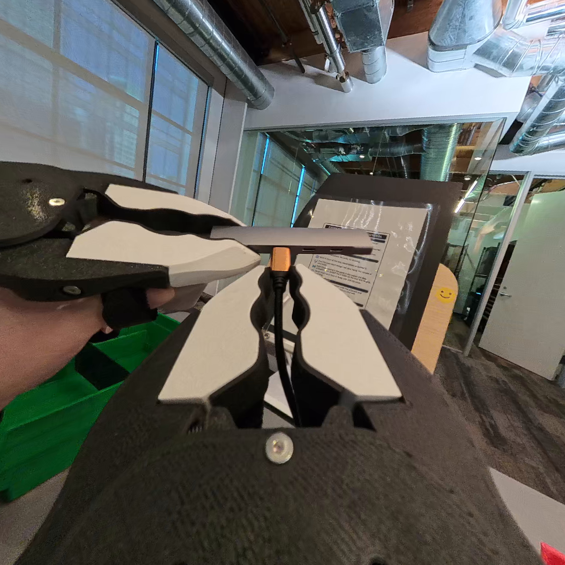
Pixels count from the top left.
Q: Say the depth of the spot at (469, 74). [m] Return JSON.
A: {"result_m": 2.072}
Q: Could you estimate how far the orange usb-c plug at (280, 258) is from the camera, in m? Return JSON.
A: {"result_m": 0.141}
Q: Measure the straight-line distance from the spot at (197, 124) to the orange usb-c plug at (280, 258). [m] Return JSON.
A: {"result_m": 3.839}
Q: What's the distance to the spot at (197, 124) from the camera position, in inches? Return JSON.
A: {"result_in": 124.2}
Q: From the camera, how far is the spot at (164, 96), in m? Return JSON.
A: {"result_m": 2.730}
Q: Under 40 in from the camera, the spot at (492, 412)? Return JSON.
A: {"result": false}
